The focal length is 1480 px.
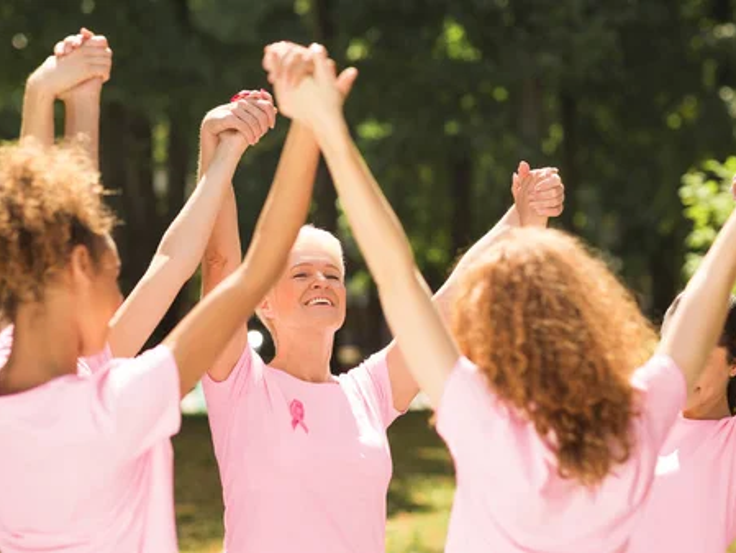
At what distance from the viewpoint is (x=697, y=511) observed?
3994 millimetres

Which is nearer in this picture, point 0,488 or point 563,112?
point 0,488

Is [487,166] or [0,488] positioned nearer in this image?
[0,488]

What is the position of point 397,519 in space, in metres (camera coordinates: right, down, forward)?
(0.27, 2.23, 13.61)

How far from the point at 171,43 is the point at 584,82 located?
7225 millimetres

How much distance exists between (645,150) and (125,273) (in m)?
9.18

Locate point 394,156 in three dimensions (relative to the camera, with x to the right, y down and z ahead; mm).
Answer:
(448, -2049, 25341)

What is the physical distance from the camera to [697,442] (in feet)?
13.5

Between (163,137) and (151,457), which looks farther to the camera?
(163,137)

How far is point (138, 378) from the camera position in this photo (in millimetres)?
2901

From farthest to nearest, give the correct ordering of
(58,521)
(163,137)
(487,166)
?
(163,137) > (487,166) > (58,521)

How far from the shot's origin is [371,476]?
3.97m

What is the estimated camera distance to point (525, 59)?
2190 cm

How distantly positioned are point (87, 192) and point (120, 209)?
20.2 meters

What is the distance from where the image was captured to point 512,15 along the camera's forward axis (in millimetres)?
22255

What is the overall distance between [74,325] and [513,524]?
98cm

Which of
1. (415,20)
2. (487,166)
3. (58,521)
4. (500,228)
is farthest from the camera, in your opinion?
(487,166)

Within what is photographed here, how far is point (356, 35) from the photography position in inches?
902

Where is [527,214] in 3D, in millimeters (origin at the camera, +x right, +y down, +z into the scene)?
(452, -177, 4224)

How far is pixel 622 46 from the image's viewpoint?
23.7m

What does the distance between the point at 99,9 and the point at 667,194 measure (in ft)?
32.6

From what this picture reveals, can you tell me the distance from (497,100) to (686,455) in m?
20.2

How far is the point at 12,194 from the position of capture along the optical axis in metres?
2.98
